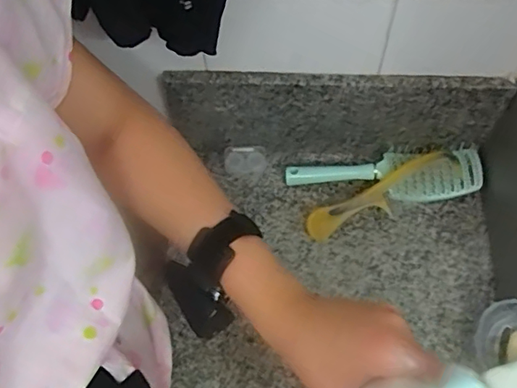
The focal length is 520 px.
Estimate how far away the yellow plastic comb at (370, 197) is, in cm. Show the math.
Edge pixels: (307, 231), (451, 156)
True size parallel to the image plane ≈ 21.2 cm
Size in the image = √((451 − 307)² + (231 − 156)²) = 162 px
Depth = focal length × true size / size in the image = 520 × 21.2 / 162 = 68.0 cm
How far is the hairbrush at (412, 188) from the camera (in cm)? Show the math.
Edge pixels: (285, 182), (483, 173)
True size parallel to the image plane ≈ 26.4 cm
Size in the image = √((483 − 285)² + (182 − 173)²) = 198 px
Depth = focal length × true size / size in the image = 520 × 26.4 / 198 = 69.3 cm
